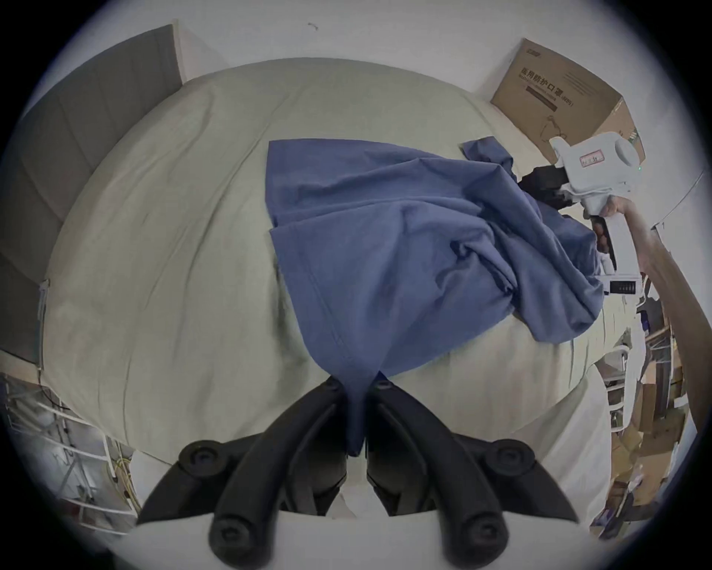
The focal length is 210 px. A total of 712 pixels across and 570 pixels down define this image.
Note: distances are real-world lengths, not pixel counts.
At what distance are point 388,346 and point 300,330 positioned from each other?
0.061m

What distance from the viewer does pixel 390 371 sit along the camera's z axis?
13.7 centimetres

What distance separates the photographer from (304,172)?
0.192 meters

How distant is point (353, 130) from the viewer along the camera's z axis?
249 millimetres

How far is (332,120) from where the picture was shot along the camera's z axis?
10.04 inches

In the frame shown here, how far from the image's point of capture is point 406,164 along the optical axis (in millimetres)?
205

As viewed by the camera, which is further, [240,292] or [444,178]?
[444,178]

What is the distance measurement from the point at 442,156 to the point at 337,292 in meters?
0.270

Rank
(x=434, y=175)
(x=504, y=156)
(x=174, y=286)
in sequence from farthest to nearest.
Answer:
(x=504, y=156)
(x=434, y=175)
(x=174, y=286)

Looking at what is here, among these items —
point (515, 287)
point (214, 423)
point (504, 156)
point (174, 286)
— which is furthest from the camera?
point (504, 156)

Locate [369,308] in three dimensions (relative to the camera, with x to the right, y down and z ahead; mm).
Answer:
(9, 15, 143)

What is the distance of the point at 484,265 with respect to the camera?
186 millimetres

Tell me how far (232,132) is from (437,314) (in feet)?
1.162

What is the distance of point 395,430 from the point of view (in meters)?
0.064

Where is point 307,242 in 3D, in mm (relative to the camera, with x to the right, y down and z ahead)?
(-38, -34, 157)

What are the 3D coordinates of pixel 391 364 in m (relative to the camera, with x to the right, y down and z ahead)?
(0.025, 0.055, 0.139)

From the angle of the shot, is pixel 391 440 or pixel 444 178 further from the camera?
pixel 444 178

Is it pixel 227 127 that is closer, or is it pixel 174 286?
pixel 174 286

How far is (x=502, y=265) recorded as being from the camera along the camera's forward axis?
181 millimetres

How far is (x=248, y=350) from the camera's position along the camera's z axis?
13.0 cm

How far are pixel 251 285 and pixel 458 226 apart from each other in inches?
7.41

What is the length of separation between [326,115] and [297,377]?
1.167 feet

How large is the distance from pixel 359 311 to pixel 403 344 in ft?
0.134
